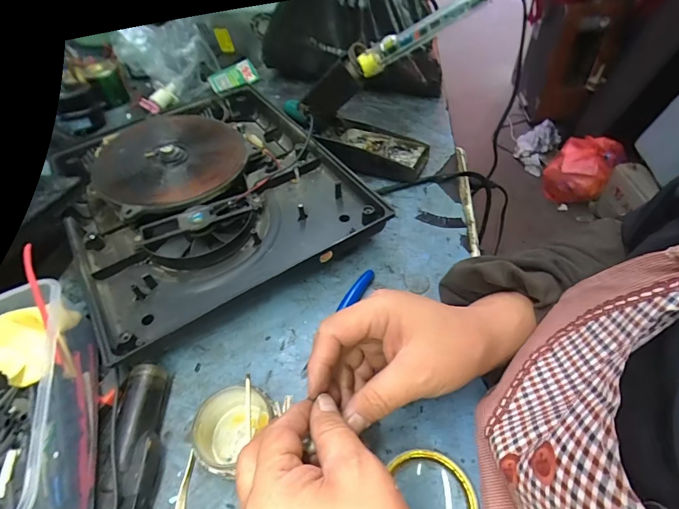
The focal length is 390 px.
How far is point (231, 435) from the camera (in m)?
0.285
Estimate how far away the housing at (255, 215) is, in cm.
47.5
